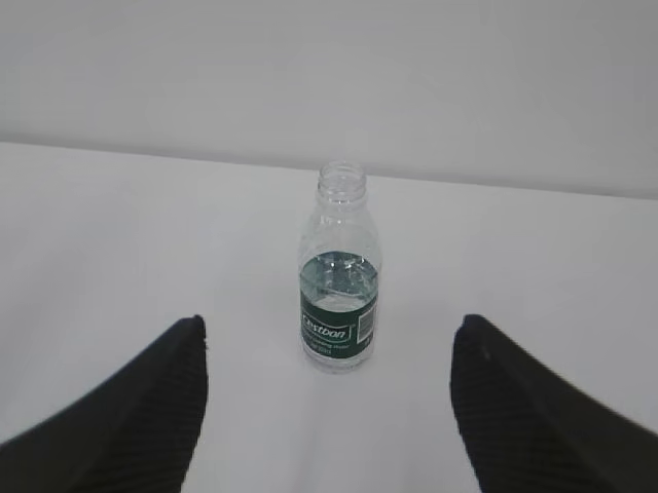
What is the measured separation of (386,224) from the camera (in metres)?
0.538

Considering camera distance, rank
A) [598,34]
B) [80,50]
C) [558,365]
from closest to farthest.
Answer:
[558,365], [598,34], [80,50]

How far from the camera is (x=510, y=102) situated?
0.545m

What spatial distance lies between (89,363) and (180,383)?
0.351 metres

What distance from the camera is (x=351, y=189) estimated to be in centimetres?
30.1

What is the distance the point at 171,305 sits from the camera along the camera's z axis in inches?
17.60

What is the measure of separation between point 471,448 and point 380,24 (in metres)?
0.472

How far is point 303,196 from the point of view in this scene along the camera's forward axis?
574mm

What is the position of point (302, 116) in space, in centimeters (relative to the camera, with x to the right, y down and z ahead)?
(-3.4, -13.1, 59.3)

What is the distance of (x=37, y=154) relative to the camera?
63.9 centimetres

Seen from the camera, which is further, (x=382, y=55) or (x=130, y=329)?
(x=382, y=55)

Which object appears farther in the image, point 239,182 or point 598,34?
point 239,182

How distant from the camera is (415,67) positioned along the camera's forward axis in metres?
0.534

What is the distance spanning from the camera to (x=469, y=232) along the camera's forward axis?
0.527m

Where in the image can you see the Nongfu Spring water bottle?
(340, 268)

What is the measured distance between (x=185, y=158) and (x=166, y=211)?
13.2cm

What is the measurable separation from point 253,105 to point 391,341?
1.073 feet

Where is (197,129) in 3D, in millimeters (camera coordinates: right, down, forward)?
(-166, -122, 628)
